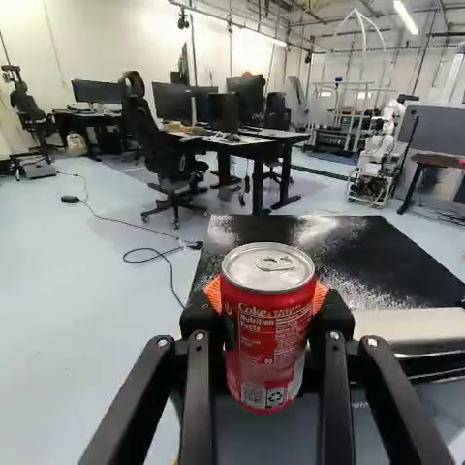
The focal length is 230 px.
Operator: Looking at the red can, how wide is it? Reply in plain English.
Robot: roughly 4.6 cm
Operator: How long is the red can? Reply in plain English.
Robot: Maybe 11.3 cm.
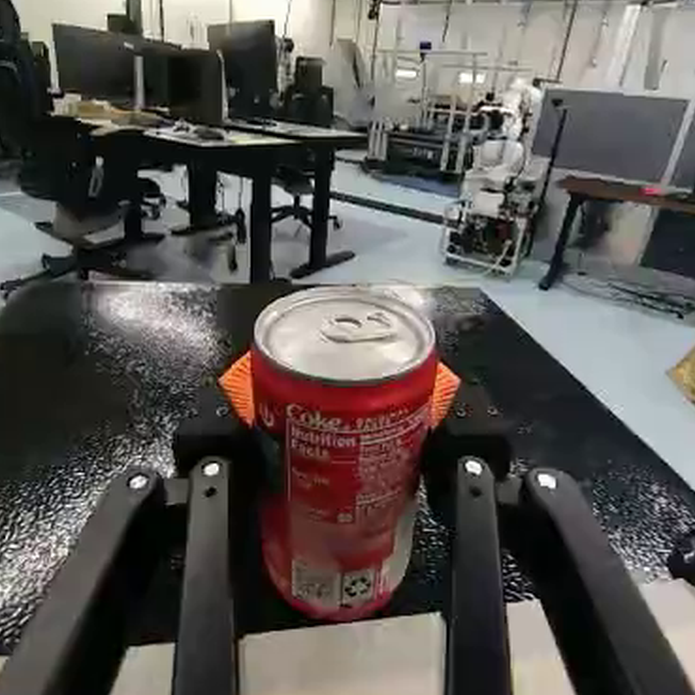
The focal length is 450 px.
Operator: Looking at the red drink can, how wide is it? Reply in plain English.
Robot: roughly 4.5 cm
Operator: How long is the red drink can? Reply in plain English.
Robot: Maybe 11.6 cm.
